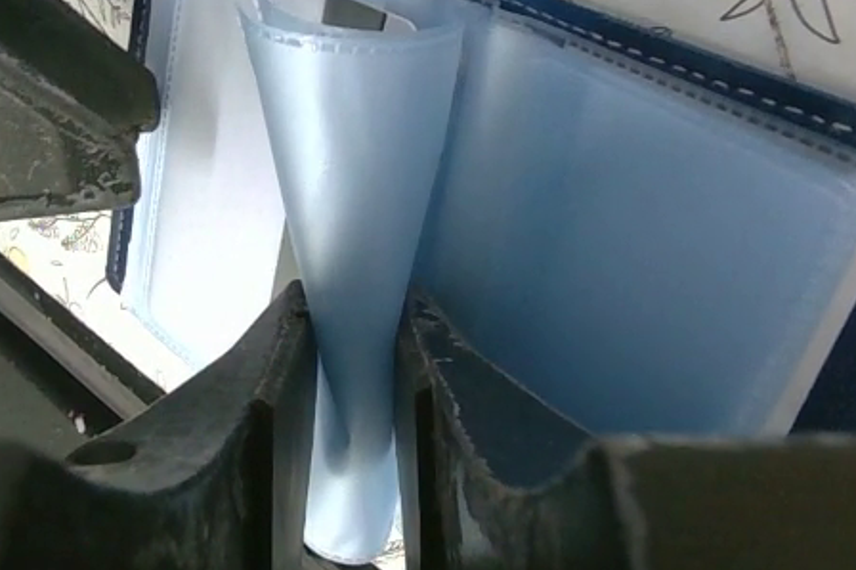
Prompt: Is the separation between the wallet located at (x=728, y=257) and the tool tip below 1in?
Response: no

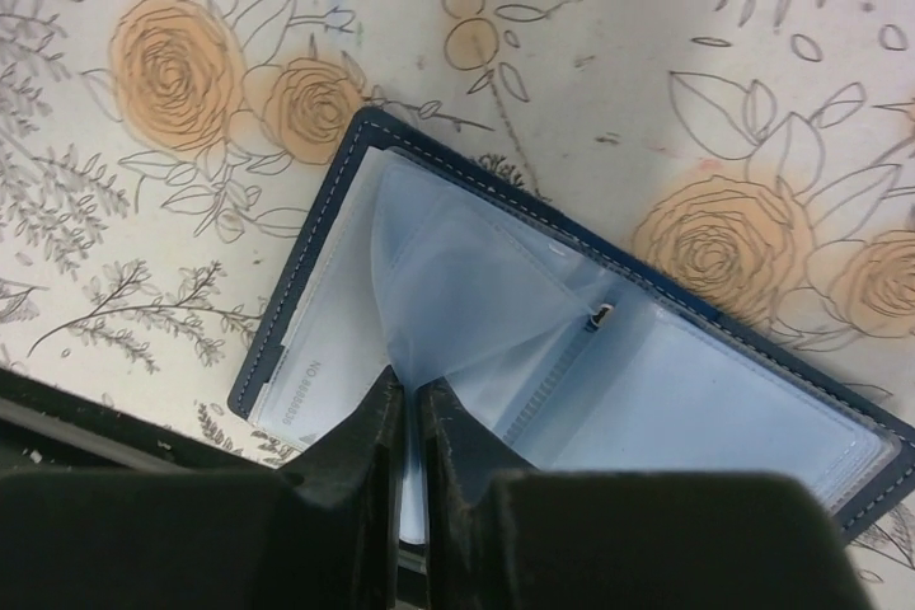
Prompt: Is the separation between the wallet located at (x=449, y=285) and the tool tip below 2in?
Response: yes

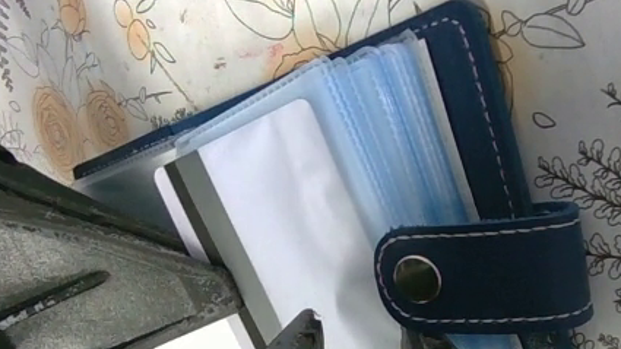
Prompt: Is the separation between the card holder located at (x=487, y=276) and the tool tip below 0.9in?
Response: no

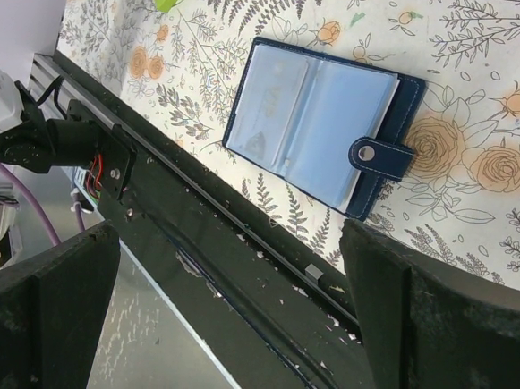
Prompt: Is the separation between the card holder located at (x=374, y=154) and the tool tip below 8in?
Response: yes

